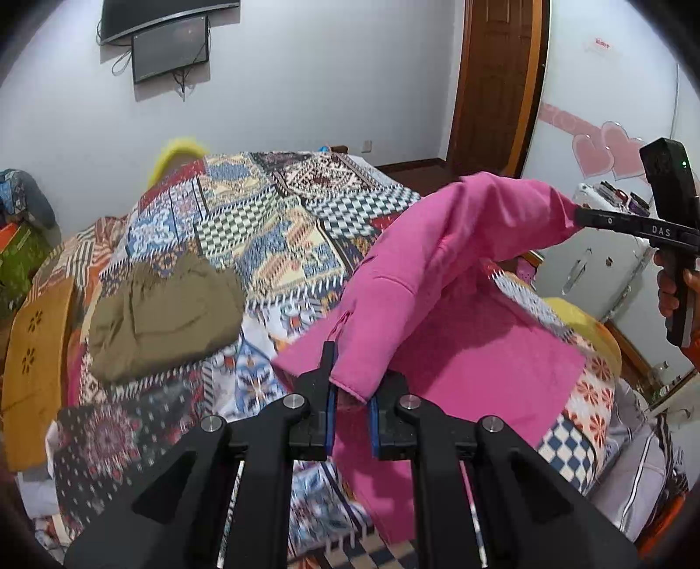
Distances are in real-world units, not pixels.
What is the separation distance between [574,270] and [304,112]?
1625 millimetres

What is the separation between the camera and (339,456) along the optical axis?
7.18 inches

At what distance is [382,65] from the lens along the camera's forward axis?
137.7 cm

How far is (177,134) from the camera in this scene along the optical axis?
1034mm

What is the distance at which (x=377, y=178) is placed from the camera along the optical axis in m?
0.62

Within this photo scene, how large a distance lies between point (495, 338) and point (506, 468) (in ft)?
0.85

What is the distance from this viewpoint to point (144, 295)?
33.0 cm

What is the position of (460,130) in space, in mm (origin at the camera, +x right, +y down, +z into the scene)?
(939, -1297, 1889)

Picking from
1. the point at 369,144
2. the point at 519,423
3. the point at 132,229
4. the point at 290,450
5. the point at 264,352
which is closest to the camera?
the point at 290,450

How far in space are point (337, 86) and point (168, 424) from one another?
5.907ft

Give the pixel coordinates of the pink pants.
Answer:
[437,280]

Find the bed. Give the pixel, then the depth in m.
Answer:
(271, 228), 0.407 m

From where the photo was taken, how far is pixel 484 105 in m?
1.57

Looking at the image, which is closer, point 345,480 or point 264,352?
point 345,480

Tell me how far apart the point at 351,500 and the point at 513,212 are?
0.25 metres

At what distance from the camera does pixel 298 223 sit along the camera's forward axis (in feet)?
1.34

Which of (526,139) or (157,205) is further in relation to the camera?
(526,139)

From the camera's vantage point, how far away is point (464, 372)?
9.33 inches

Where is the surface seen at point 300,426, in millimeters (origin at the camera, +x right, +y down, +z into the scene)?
(-15, 42, 70)

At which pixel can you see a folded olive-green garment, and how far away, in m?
(161, 315), 0.309 m
